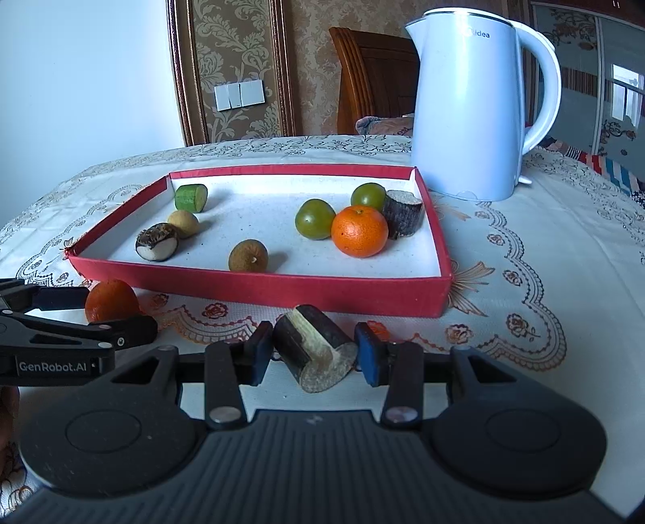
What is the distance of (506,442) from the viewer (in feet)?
0.133

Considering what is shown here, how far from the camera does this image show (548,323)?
0.154 m

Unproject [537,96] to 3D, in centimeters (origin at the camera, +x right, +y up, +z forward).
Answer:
(250.5, 176.3, 229.4)

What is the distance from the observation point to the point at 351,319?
7.10 inches

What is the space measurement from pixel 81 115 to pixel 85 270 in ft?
3.018

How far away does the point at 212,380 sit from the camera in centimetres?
6.9

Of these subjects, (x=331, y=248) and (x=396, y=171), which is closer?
(x=331, y=248)

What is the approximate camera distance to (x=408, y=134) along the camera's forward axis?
3.078 feet

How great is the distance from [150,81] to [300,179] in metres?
0.820

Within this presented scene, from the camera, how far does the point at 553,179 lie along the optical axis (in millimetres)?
372

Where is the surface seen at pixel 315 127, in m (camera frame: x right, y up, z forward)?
(0.008, 0.527, 1.171)

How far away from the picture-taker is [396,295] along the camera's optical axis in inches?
6.55

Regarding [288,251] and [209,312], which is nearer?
[209,312]

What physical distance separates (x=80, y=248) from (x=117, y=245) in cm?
4.8

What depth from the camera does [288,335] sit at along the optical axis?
0.128m

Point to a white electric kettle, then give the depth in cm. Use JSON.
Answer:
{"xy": [476, 109], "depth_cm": 27.0}

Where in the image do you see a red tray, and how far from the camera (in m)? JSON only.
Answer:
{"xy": [282, 288], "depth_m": 0.178}

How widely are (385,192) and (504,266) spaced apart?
0.124m
